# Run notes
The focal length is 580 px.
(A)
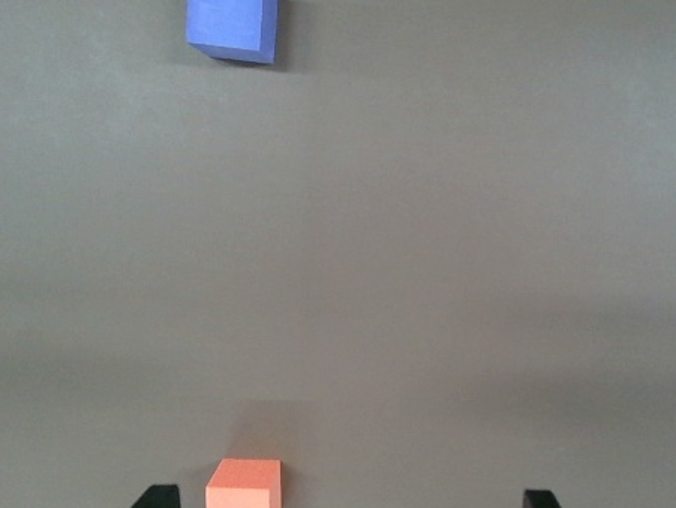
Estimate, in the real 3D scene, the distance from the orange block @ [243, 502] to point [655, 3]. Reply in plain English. roughly 0.597 m
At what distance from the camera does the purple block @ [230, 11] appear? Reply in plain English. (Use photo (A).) I'd estimate 0.478 m.
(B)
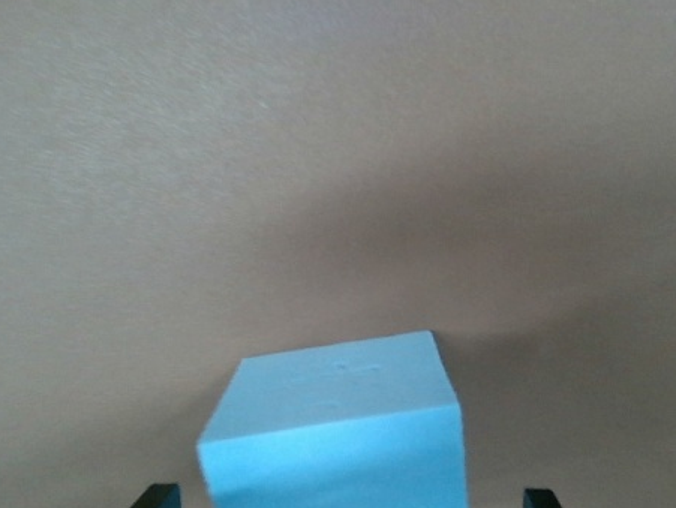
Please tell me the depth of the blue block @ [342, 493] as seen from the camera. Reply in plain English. Roughly 0.130 m from the viewpoint.
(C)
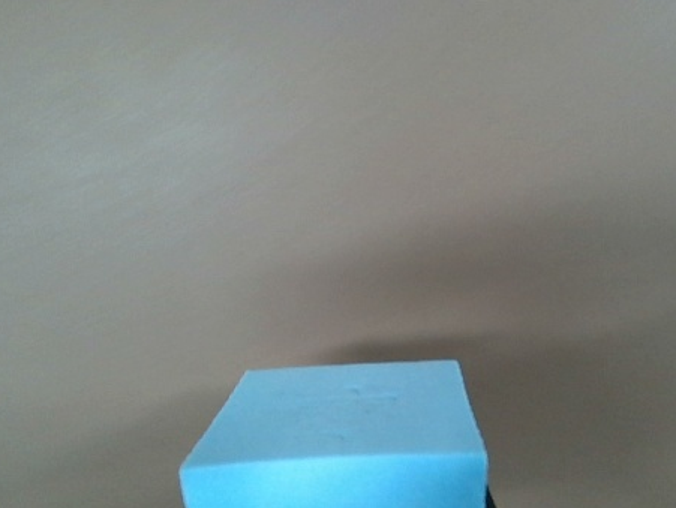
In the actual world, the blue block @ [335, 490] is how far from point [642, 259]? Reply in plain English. Roughly 0.166 m.
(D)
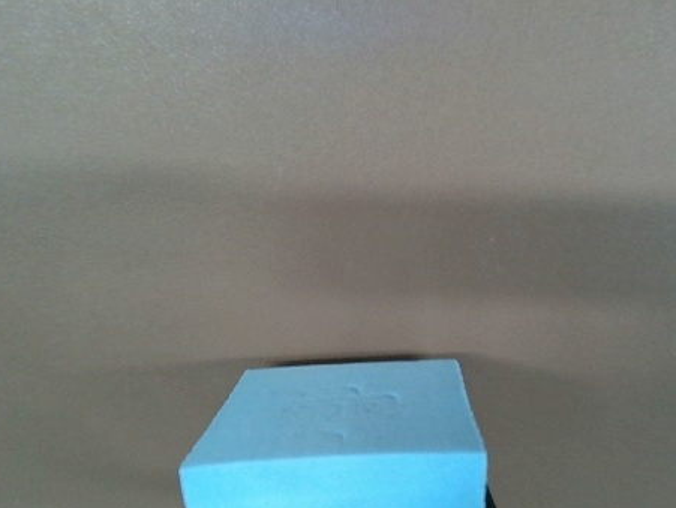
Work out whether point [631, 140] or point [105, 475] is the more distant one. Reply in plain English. Point [105, 475], I'd say.
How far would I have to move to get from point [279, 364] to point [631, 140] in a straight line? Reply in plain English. About 0.122 m, straight-line.
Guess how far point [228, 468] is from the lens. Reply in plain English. Around 0.115 m.
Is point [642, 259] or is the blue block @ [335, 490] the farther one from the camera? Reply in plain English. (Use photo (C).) Point [642, 259] lies farther out.
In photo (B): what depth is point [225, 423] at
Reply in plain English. The depth is 0.138 m.
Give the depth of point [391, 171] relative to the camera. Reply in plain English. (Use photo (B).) It's roughly 0.177 m from the lens.
